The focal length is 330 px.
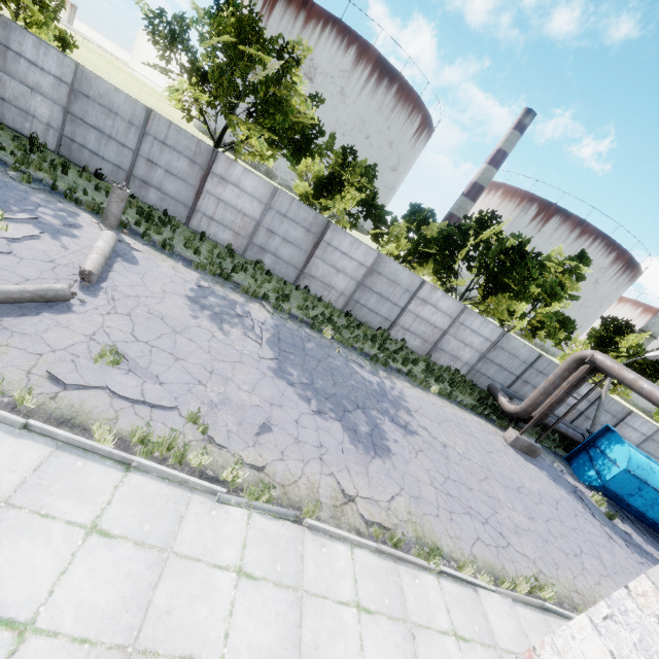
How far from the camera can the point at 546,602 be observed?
731 centimetres

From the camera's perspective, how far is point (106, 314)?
755 cm

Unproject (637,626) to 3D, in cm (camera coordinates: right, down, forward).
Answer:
(103, 99, 110)

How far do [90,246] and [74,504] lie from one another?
7968 mm

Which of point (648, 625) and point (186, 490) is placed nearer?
point (648, 625)

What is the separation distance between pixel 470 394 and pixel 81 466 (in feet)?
56.4

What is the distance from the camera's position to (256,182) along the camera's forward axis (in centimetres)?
1503

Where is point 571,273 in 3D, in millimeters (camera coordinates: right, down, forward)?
(17203, -3981, 23375)

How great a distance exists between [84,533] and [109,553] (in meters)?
0.39

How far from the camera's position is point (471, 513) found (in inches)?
348

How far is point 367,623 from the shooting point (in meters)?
4.99

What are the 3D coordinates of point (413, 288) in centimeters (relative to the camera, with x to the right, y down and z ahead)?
(445, -216, 1748)

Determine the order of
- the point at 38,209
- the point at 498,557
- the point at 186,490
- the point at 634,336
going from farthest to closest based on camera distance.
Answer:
the point at 634,336
the point at 38,209
the point at 498,557
the point at 186,490

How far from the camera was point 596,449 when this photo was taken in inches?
634

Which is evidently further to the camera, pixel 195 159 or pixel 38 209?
pixel 195 159

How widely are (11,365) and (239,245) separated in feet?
38.8

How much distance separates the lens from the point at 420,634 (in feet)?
17.4

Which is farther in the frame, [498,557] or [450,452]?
[450,452]

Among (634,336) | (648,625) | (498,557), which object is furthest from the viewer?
(634,336)

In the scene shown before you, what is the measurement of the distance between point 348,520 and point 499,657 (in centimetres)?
334

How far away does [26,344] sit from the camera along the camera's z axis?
5785 millimetres

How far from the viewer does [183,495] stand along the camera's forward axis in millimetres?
5090

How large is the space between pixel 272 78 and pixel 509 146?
7313cm
